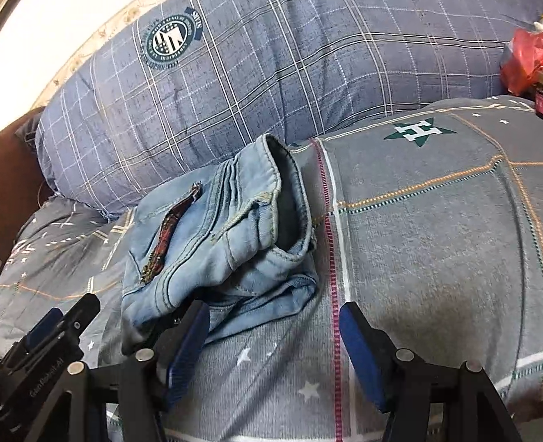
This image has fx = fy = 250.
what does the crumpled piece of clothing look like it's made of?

it looks like blue denim.

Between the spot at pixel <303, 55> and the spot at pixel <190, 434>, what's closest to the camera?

The spot at pixel <190, 434>

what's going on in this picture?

a crumpled piece of blue clothing is lying on a bed with a grey-blue patterned cover and a checked pillow behind it, with black gripper parts in the foreground.

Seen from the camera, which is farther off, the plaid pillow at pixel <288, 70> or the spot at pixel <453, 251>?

The plaid pillow at pixel <288, 70>

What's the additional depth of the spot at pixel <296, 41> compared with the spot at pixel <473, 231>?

Approximately 23.5 centimetres

